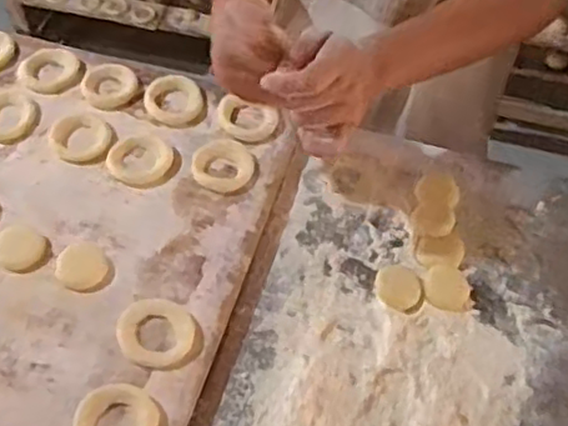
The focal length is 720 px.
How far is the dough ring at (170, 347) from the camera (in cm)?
64.7
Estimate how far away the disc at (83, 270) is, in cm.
68.5
